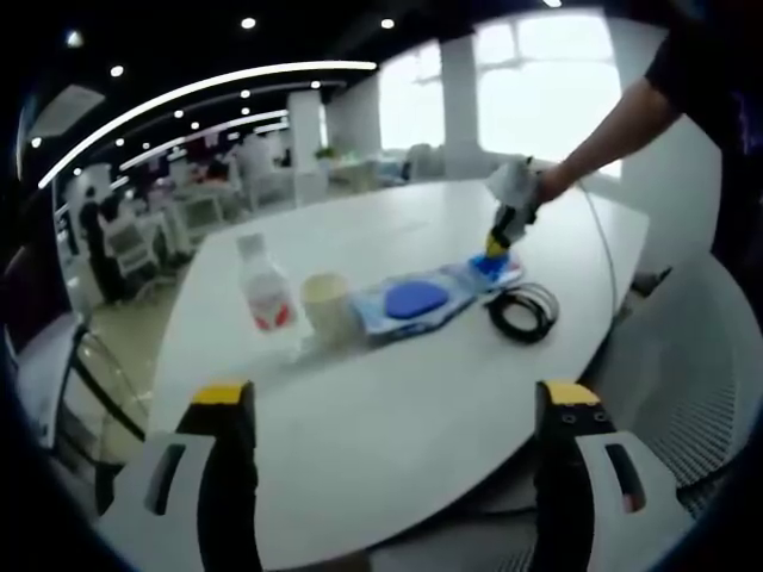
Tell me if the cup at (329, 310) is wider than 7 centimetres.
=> No.
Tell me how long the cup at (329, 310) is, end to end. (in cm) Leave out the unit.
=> 10.3
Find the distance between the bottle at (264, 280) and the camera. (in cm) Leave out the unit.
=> 25.4
